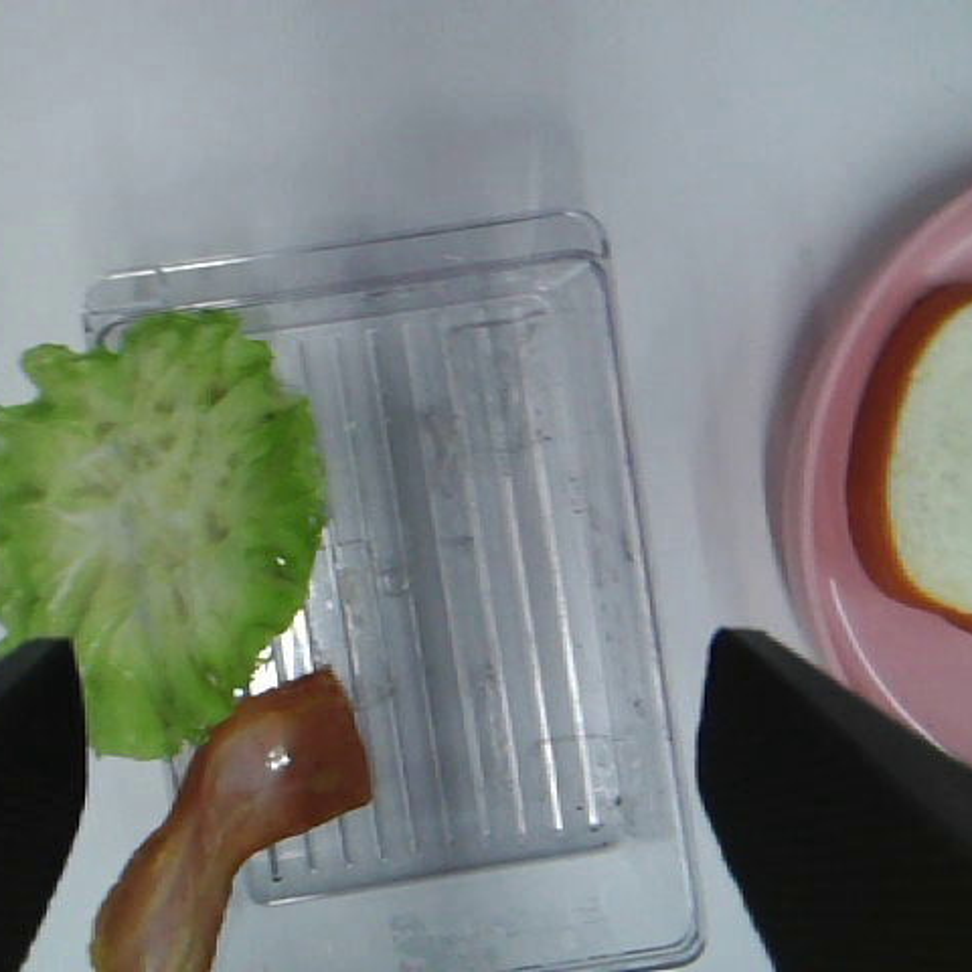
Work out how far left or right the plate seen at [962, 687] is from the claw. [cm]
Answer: 17.8 centimeters right
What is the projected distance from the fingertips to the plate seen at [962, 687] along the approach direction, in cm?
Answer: 15.8 centimeters
